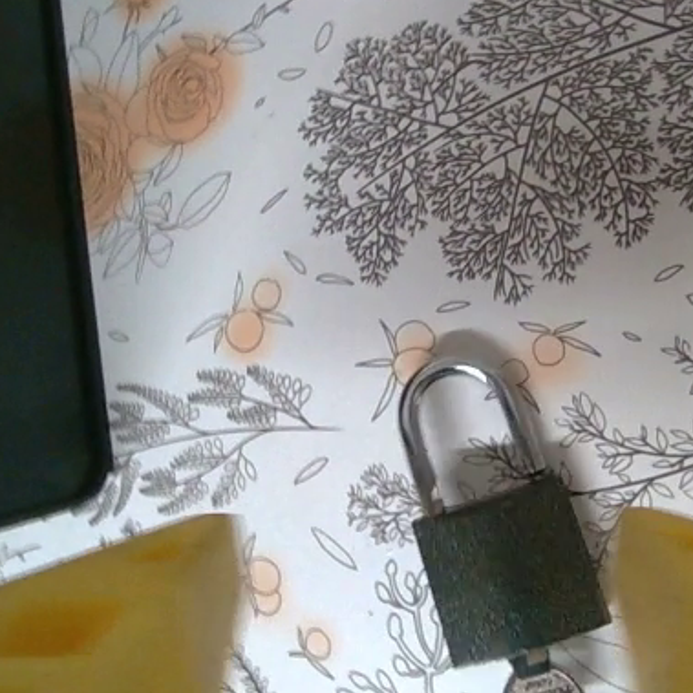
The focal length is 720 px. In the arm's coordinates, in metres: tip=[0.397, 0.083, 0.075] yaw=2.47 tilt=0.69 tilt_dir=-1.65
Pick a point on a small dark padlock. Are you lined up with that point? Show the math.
Small dark padlock: at (509, 569)
Going straight down, the gripper lands at: (539, 477)
Gap right in the picture: about -0.006 m
Gap up in the picture: about -0.018 m
Picture right, in the arm's axes = (cos(yaw), sin(yaw)) = (cos(2.47), sin(2.47)) = (-0.783, 0.622)
Picture up, in the arm's axes = (-sin(yaw), cos(yaw)) = (-0.622, -0.783)
Move = gap right * picture right + gap up * picture up = -0.006 * (-0.783, 0.622) + (-0.018) * (-0.622, -0.783) = (0.016, 0.010) m
New position = tip + move = (0.397, 0.083) + (0.016, 0.010) = (0.413, 0.093) m
Distance to move = sqrt(0.016^2 + 0.010^2) = 0.019 m
Lined up (within 0.02 m)? 0.019 < 0.02, so yes
